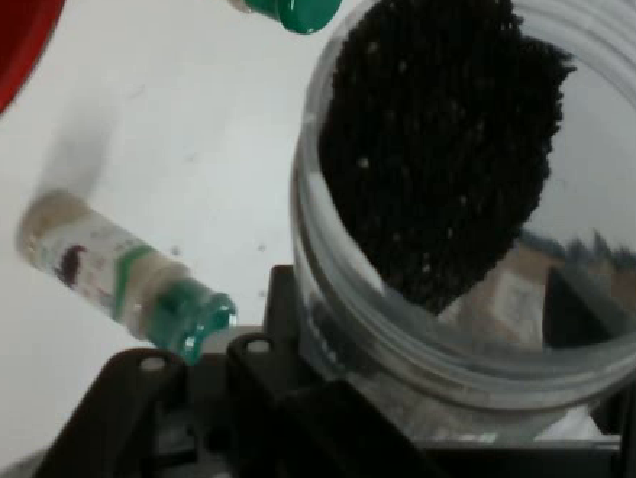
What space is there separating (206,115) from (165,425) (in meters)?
0.360

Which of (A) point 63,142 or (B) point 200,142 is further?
(B) point 200,142

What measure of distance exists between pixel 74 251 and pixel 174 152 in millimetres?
103

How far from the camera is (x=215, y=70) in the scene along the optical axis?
467 mm

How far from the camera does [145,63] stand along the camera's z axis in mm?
419

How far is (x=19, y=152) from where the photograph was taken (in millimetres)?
379

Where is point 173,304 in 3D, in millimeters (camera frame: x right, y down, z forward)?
(-61, 28, 366)

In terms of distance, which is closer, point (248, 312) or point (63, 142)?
point (63, 142)

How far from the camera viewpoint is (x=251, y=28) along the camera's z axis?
47.6 centimetres

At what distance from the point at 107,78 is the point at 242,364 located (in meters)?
0.295

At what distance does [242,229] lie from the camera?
0.570 m

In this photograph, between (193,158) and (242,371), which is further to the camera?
(193,158)

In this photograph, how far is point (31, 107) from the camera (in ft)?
1.221

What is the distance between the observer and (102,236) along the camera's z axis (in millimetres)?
388

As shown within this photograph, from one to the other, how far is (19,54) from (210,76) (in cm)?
19.5

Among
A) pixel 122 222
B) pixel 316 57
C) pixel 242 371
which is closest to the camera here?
pixel 242 371

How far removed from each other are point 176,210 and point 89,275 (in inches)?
4.73

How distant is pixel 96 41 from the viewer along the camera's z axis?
0.386 metres

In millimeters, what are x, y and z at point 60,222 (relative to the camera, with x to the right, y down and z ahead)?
(-117, -8, 395)

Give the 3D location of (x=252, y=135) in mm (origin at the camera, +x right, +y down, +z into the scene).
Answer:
(-40, -63, 528)

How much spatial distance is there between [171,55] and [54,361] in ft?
0.569

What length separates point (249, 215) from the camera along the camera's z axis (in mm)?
569

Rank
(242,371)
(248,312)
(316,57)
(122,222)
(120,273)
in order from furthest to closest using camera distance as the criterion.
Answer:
(248,312) → (316,57) → (122,222) → (120,273) → (242,371)
